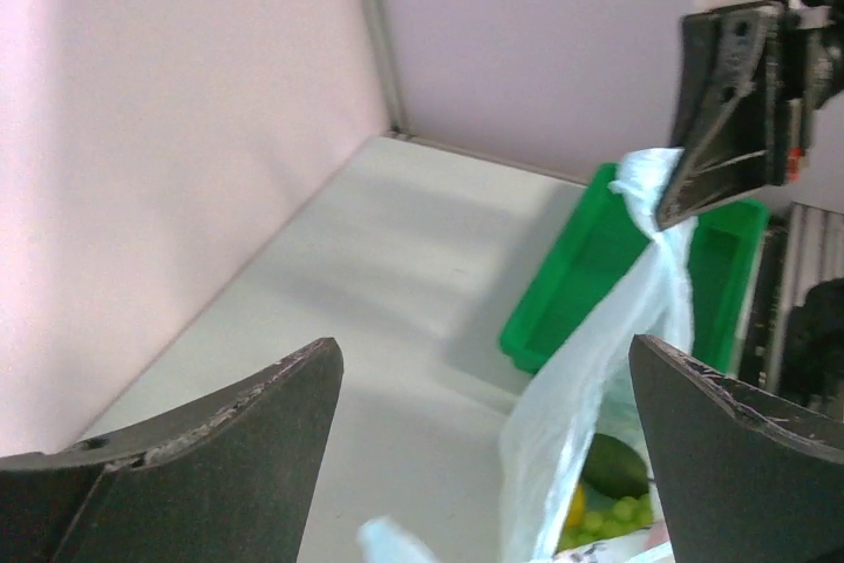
If you counted objects on each side of the photo's vertical midline, which side's count, left or right, would include the bag at (577, 401)?
right
If someone accidentally deleted half the image and the part of the bag at (577, 401) vanished, which half went, left or right?
right
If you kept only the pixel columns with index above width / 2, would the dark green fruit at (614, 469) still be visible?
yes
